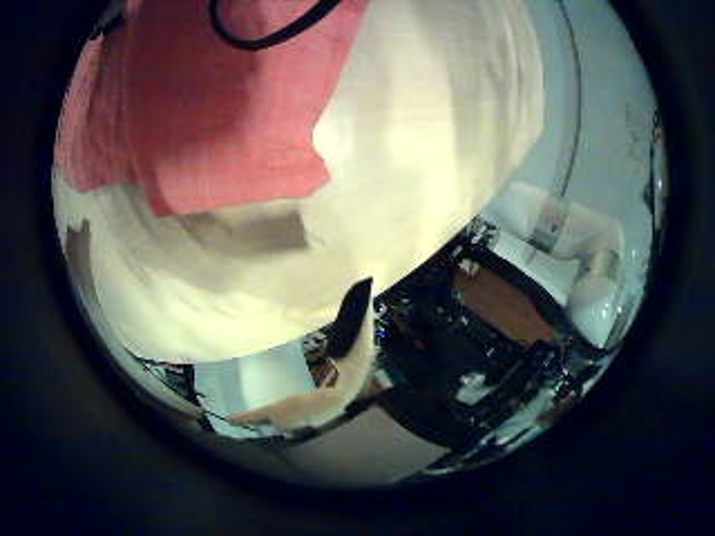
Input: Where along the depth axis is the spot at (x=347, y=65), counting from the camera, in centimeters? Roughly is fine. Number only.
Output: 7
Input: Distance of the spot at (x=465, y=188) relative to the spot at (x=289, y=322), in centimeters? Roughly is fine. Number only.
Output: 21
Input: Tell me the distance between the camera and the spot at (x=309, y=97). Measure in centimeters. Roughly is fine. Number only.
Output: 7
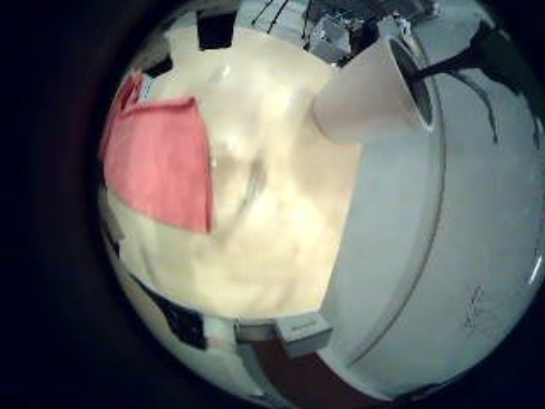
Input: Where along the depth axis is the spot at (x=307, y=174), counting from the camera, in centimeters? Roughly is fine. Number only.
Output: 28
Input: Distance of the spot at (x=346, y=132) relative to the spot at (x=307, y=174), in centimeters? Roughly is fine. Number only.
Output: 12
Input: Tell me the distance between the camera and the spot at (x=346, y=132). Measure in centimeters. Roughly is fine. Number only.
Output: 24
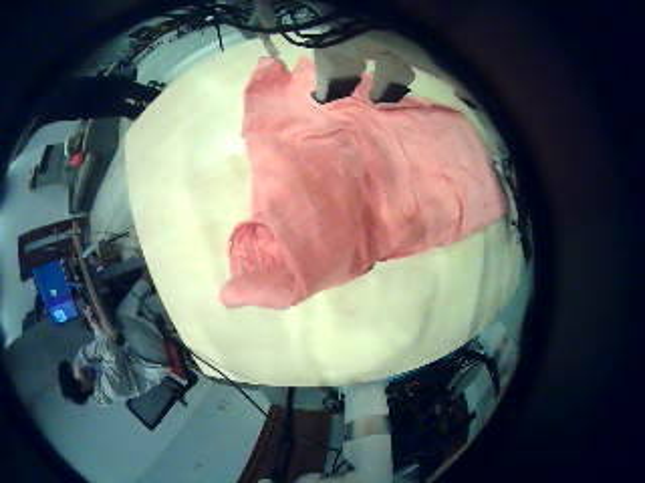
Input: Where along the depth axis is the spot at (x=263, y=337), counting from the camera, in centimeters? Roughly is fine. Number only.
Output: 26
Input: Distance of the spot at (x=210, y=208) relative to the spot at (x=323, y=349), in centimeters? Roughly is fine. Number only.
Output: 29
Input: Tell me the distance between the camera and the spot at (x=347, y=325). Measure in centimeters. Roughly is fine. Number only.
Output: 20
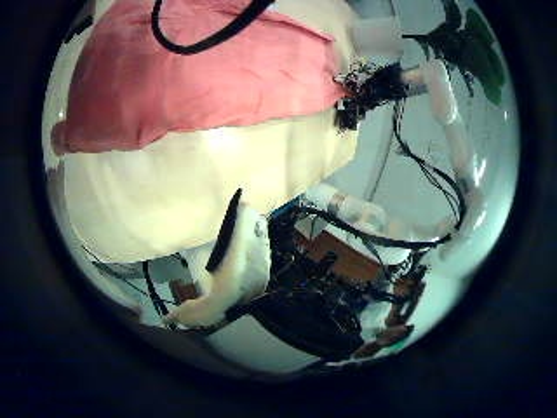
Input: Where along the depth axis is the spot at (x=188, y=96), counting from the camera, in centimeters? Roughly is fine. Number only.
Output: 14
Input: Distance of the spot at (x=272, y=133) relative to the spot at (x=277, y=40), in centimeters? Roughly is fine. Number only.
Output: 19
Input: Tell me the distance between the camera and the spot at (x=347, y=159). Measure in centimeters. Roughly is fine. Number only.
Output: 65
